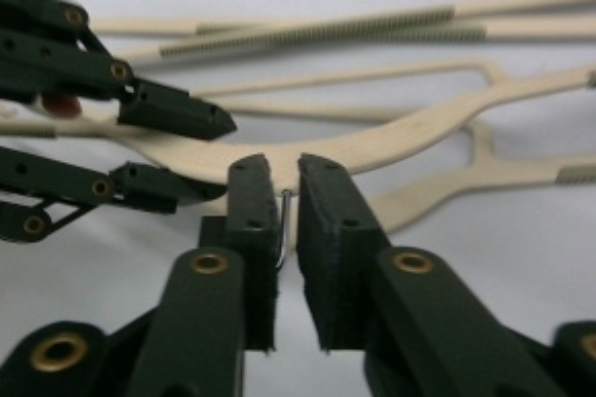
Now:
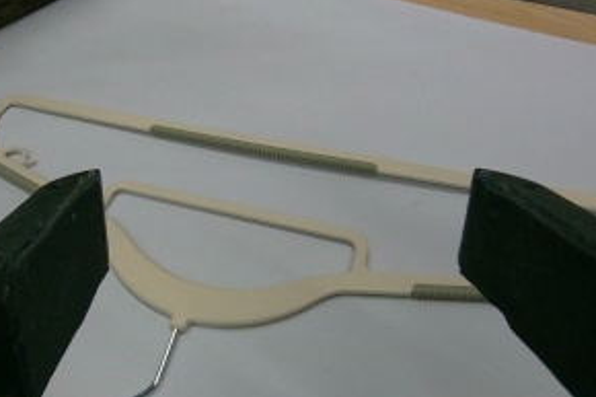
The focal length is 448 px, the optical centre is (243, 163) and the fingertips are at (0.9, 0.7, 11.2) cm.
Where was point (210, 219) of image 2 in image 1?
[291, 125]
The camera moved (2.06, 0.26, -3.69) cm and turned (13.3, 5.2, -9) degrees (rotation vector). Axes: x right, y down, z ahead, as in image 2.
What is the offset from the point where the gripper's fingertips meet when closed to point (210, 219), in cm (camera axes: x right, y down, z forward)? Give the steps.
Match in image 1: (291, 125)
Lens distortion: small
With the camera's turn undone = (291, 125) rotated by (-13.3, -5.2, 9) degrees = (248, 234)
Parallax in x = 248 − 210 = 38 px
Pixels from centre = 248 − 243 = 5 px
Depth = (focal length × move right − pixels from centre × move ahead) / parallax = (448 × 2.06 − 5 × (-3.69)) / 38 = (922.88 − (-18.45)) / 38 = 941.33 / 38 = 24.8 cm
Right of the camera = (x − centre x) × depth / focal length = (210 − 243) × 24.8 / 448 = -1.8 cm
Down from the camera = (y − centre y) × depth / focal length = (219 − 163) × 24.8 / 448 = 3.1 cm
Offset = (right, down, depth) − fingertips = (-1.8, 3.1, 24.8) − (0.9, 0.7, 11.2) = (-2.7, 2.4, 13.6) cm
Is that point where the fingertips would close? no
